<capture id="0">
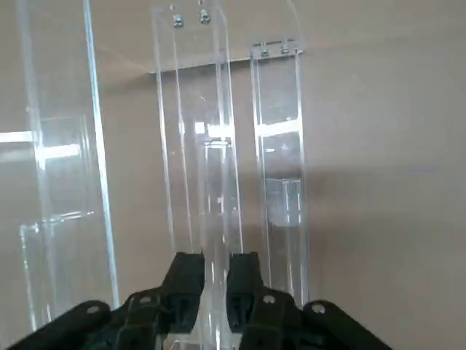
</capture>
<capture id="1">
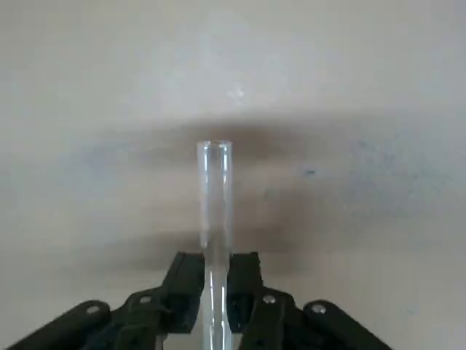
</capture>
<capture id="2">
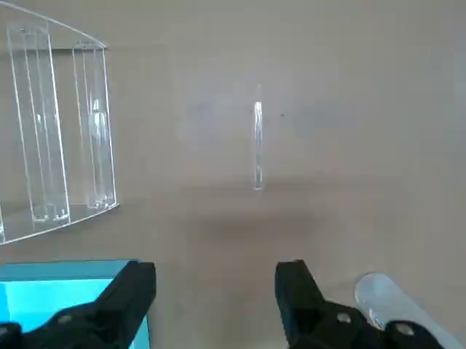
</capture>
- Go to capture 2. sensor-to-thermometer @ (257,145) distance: 56.2 centimeters.
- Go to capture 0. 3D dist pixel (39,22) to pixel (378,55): 37.6 centimeters.
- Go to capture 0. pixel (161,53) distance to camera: 30.1 centimeters.
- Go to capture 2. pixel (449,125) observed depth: 55.3 centimeters.
